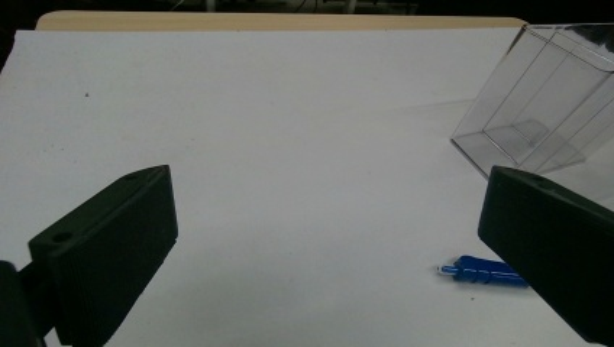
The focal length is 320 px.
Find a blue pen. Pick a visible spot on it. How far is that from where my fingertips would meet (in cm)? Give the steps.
Where the fingertips would meet: pixel (334, 194), depth ≈ 11.4 cm
Blue pen: pixel (474, 271), depth ≈ 18.5 cm
Forward = object depth - fingertip depth = 18.5 - 11.4 = 7.1 cm
Right of the fingertips ≈ 8.9 cm
Down from the fingertips ≈ 5.0 cm
Total distance = √(forward² + right² + down²) = √(7.1² + 8.9² + 5.0²) = 12.4 cm
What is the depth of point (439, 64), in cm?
38.3
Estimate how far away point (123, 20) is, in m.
0.365
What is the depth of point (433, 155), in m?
0.265
